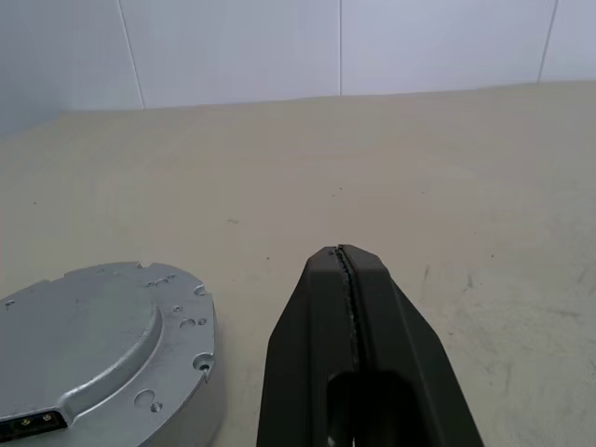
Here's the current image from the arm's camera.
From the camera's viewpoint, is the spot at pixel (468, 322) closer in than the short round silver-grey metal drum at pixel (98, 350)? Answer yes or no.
no
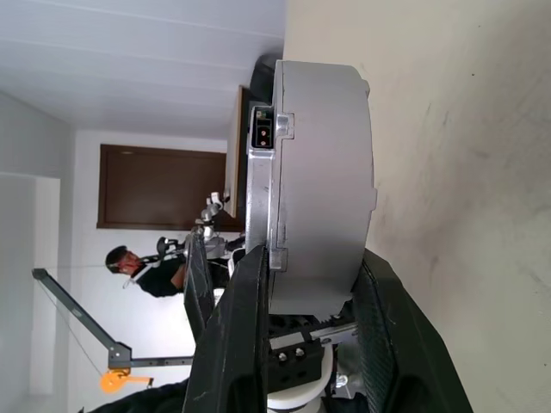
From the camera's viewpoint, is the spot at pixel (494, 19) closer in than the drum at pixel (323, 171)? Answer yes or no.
no
